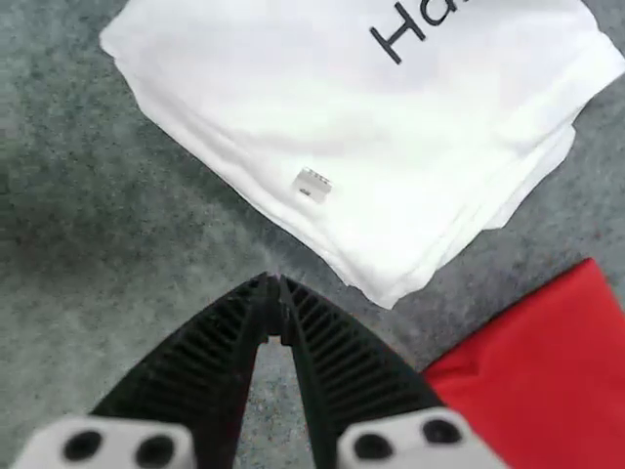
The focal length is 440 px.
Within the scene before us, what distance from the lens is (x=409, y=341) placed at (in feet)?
0.78

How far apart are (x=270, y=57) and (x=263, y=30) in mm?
10

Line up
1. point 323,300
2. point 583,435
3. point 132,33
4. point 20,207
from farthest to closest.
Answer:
point 583,435 → point 20,207 → point 132,33 → point 323,300

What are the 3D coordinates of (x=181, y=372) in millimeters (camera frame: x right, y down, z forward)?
(-26, 30, 93)

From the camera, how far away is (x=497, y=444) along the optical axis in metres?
0.24

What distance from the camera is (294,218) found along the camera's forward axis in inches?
7.59

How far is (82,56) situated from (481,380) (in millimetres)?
241

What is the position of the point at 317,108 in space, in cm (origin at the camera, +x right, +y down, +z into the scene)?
(0.4, -5.0, 18.3)

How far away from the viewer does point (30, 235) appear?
20.6cm

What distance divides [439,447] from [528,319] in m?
0.18

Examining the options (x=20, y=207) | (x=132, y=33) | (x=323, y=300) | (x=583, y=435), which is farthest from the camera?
(x=583, y=435)

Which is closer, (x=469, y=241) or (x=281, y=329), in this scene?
(x=281, y=329)

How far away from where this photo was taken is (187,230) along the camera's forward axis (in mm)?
212

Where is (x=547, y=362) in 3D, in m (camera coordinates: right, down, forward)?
(0.126, 0.070, 0.233)

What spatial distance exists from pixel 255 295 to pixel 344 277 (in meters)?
0.09

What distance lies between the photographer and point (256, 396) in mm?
238

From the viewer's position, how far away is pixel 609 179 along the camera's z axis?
0.739 ft

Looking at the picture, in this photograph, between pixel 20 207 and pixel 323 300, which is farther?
pixel 20 207

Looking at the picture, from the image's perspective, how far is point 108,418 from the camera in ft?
0.26

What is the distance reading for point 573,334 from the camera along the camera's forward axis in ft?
0.76

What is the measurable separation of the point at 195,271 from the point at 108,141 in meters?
0.07

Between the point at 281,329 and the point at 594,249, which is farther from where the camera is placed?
the point at 594,249

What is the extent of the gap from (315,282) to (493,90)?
12.0 centimetres
